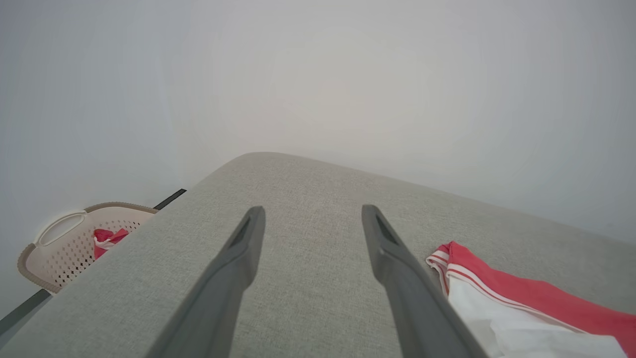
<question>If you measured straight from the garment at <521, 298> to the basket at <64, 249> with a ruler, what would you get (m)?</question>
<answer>Somewhere around 0.850 m.</answer>
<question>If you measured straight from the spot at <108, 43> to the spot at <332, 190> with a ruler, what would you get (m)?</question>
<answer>Somewhere around 0.602 m.</answer>
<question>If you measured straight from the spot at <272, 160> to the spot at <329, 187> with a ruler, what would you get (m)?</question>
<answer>Somewhere around 0.131 m.</answer>
